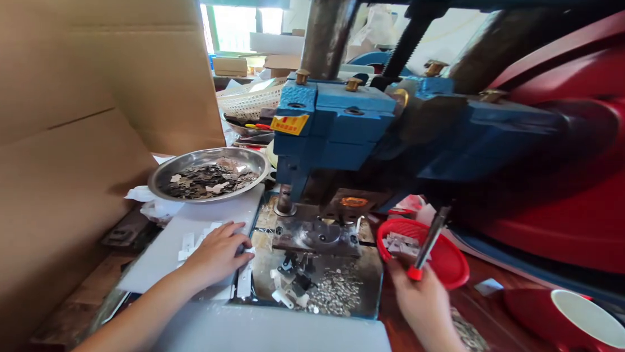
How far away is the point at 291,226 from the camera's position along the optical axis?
0.405 m

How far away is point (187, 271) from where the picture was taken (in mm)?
238

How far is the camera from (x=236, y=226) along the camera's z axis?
0.358 meters

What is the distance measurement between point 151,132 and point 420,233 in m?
0.998

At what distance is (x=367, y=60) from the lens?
2.469 ft

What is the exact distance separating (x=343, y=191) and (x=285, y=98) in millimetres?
146

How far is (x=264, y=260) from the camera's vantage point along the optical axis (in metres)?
0.347

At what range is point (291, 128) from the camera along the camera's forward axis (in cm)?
11.9

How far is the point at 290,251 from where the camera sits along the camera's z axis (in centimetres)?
37.5

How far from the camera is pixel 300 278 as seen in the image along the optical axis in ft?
1.113

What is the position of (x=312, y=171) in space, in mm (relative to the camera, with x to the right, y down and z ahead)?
(-1, -8, 221)

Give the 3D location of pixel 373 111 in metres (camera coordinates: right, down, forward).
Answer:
(0.040, -0.059, 0.124)

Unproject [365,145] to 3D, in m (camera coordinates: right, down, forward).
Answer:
(0.038, -0.031, 0.139)

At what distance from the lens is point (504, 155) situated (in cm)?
14.9

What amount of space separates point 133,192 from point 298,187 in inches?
13.81

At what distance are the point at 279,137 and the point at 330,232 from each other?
304 millimetres
